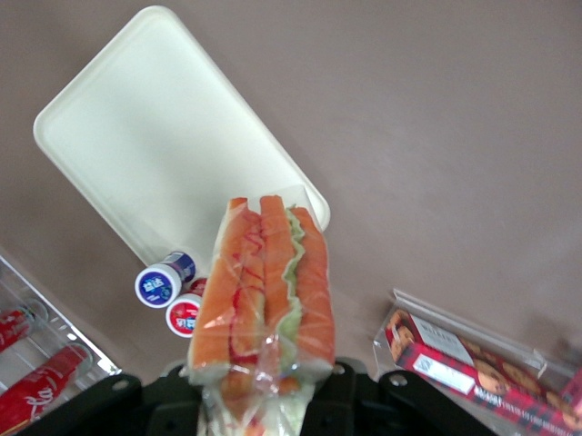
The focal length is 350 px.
**Question:** Looking at this photo, what's the depth of the point at (155, 367) in m?
**Answer:** Roughly 0.561 m.

**Question:** Looking at this photo, what's the depth of the point at (320, 155) in m?
**Answer:** Roughly 0.487 m.

**Question:** Looking at this photo, what's the depth of the point at (322, 262) in m?
**Answer:** Roughly 0.167 m.

**Question:** Looking at this photo, what's the depth of the point at (464, 224) in m?
**Answer:** Roughly 0.491 m.

**Question:** Looking at this photo, what's the depth of the point at (438, 292) in m?
**Answer:** Roughly 0.510 m.

**Question:** Looking at this photo, what's the depth of the point at (555, 407) in m?
**Answer:** Roughly 0.415 m.

